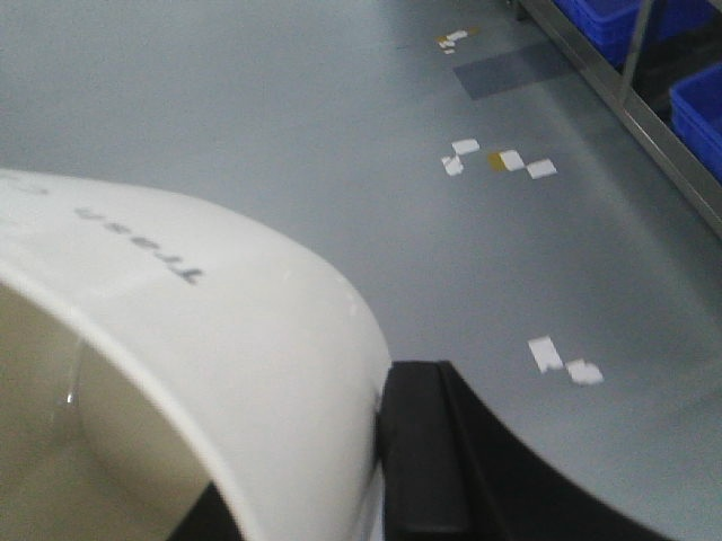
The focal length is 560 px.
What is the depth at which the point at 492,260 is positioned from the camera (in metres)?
1.308

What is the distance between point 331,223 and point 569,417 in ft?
2.465

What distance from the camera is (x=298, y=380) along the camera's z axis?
101 mm

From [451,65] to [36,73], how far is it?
153.1cm

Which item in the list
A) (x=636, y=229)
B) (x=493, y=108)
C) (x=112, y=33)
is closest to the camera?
(x=636, y=229)

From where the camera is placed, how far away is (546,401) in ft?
3.520

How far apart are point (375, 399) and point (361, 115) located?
172.2cm

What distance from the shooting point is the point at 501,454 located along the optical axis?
8.7cm

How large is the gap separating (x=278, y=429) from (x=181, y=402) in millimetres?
19

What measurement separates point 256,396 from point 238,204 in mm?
1567

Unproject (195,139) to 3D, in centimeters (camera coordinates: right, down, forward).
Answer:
(-55.0, -37.8, 187.0)

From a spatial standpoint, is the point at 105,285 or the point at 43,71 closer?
the point at 105,285

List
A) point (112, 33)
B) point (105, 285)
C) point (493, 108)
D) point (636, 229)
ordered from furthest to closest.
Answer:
point (112, 33), point (493, 108), point (636, 229), point (105, 285)

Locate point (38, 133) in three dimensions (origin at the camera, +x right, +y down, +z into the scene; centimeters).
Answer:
(-107.5, -39.8, 188.2)

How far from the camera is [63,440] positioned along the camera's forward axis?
6.93 inches

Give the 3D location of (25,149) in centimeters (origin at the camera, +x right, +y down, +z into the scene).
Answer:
(-109.7, -33.8, 184.3)

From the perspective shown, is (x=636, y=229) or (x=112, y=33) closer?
(x=636, y=229)

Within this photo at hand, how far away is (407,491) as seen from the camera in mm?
87

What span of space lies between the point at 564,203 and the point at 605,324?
0.350m

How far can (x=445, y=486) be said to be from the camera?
8.7cm

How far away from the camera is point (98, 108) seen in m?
2.039

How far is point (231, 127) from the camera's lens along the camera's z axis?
1.875 m

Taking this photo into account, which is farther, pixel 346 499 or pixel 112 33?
pixel 112 33
